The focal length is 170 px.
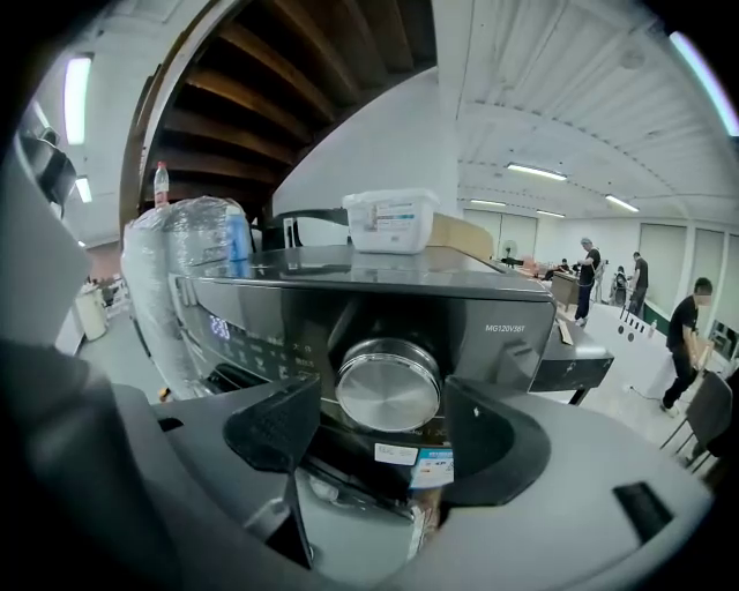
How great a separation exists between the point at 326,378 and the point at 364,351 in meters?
0.047

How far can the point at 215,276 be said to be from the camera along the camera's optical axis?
0.124m

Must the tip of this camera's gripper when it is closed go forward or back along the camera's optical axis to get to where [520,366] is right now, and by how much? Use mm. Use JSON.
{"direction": "back", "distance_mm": 19}

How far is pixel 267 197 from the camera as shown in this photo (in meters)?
1.563

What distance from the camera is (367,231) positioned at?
0.289 metres

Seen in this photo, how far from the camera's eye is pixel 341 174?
1.370 metres

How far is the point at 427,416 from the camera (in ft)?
0.291

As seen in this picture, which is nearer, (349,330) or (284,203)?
(349,330)

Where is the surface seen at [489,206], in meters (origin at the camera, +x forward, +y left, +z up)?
(4.790, -3.683, 2.888)

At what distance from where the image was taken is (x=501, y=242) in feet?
17.035

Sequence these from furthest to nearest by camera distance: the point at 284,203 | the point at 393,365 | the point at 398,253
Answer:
1. the point at 284,203
2. the point at 398,253
3. the point at 393,365

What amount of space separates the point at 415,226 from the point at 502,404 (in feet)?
0.789

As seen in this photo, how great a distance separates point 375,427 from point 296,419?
0.057 m

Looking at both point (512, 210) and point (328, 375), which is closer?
point (328, 375)

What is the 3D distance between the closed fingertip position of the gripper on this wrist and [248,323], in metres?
0.095

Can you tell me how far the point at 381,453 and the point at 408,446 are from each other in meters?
0.031

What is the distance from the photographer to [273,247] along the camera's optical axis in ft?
3.669

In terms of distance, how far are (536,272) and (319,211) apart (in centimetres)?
748.9

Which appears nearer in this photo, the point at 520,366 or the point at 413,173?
the point at 520,366

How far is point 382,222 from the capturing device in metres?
0.268

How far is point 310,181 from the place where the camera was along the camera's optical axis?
1.434m

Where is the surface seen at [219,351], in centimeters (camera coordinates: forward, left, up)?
(13.3, 15.5, -5.7)

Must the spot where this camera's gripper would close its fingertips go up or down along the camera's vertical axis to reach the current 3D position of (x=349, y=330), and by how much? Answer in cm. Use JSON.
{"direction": "up", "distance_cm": 3.0}

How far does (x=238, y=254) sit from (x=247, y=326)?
0.271 m

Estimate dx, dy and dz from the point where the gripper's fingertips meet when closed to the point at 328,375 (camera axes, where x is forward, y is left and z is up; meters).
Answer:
(0.010, 0.028, -0.006)

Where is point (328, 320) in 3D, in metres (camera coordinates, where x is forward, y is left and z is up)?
(0.107, 0.030, -0.017)

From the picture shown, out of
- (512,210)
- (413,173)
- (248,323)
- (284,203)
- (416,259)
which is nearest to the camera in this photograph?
(248,323)
